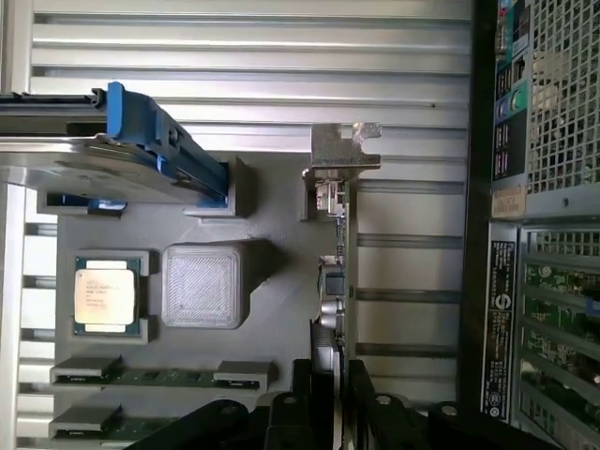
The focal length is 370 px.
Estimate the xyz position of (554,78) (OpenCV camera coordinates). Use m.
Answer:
(0.129, -0.076, 0.184)

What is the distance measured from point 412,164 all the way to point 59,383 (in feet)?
0.92

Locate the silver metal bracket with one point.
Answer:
(342,158)

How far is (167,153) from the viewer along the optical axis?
131mm

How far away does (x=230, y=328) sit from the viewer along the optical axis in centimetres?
12.2

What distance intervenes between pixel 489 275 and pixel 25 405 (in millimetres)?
349

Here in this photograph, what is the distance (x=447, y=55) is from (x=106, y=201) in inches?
10.38

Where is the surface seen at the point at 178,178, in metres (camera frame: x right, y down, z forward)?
(-0.054, -0.023, 0.164)

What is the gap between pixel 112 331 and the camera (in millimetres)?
250

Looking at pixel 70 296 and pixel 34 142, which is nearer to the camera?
pixel 34 142

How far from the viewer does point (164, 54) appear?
0.902ft

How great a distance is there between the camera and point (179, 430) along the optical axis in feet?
0.27

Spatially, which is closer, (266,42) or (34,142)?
(34,142)

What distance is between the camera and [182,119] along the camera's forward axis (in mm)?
274

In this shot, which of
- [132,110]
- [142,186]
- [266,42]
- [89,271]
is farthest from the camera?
[266,42]

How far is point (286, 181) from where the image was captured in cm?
26.4

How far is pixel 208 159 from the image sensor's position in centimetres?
18.6

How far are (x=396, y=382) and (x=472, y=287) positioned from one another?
86 mm
